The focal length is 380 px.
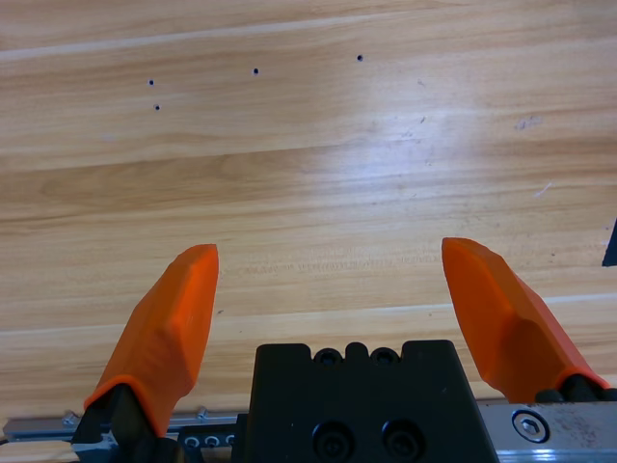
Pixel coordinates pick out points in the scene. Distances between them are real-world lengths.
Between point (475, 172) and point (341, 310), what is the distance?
0.15m

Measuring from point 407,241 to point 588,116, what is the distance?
146 millimetres

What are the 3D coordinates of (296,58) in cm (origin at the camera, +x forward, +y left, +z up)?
(24.0, 0.7, 11.2)

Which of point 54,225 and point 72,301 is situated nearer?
point 54,225

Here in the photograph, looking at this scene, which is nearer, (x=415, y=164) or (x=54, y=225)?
(x=415, y=164)

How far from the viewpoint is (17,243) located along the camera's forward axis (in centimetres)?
29.9

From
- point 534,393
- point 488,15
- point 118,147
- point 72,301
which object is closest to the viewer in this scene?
point 534,393

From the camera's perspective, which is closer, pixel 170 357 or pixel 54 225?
pixel 170 357

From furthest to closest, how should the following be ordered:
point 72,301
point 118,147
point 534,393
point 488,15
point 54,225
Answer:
point 72,301, point 54,225, point 118,147, point 488,15, point 534,393

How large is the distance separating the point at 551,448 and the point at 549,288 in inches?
11.59

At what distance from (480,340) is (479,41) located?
0.669ft

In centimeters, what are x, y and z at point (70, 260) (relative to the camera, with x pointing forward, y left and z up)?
(30.5, 19.2, -2.1)

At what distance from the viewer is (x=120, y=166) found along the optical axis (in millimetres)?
271

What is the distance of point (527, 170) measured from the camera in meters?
0.27

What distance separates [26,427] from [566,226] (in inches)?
21.16

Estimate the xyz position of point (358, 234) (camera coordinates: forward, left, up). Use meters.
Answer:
(0.292, -0.039, 0.000)

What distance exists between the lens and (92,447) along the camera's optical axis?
70mm

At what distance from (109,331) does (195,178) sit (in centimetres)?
16.9

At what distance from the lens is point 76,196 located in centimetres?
28.1

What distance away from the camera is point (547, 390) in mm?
78

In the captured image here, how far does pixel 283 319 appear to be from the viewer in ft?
1.07

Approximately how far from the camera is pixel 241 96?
0.822 feet

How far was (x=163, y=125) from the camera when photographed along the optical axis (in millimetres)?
259
